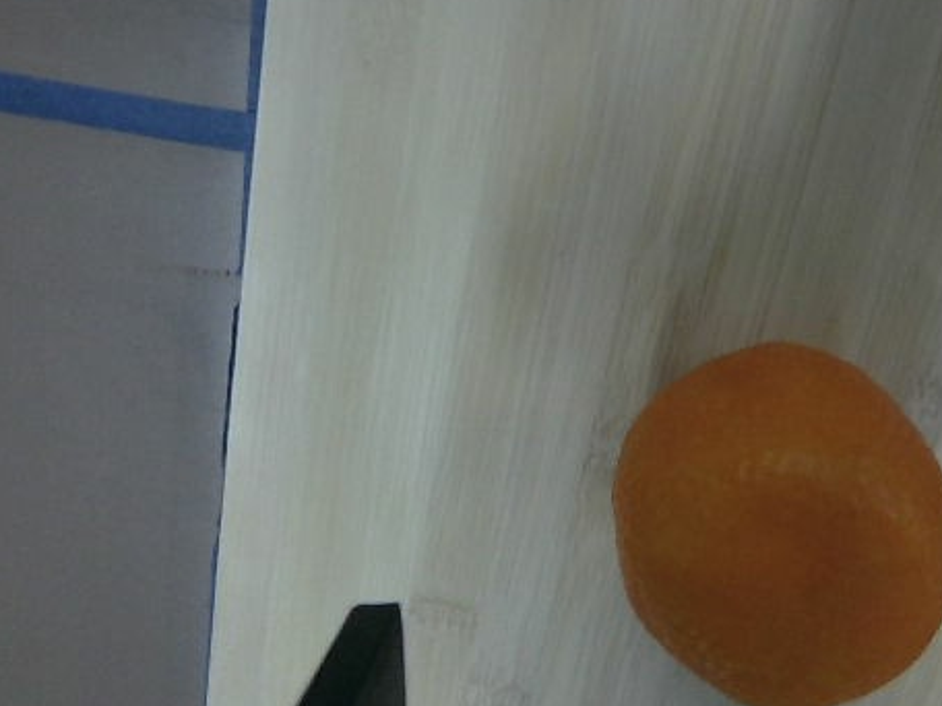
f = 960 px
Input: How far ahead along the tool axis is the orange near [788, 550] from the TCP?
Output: That'd be 1.9 centimetres.
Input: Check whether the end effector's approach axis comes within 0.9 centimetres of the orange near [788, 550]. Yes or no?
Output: No
